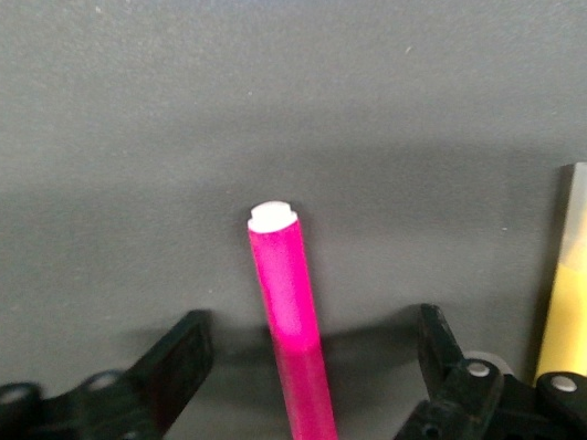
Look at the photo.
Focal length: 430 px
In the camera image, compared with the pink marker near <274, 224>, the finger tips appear lower.
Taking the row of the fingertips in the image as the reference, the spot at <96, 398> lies below it.
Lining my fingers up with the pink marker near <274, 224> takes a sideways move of 10 mm to the left.
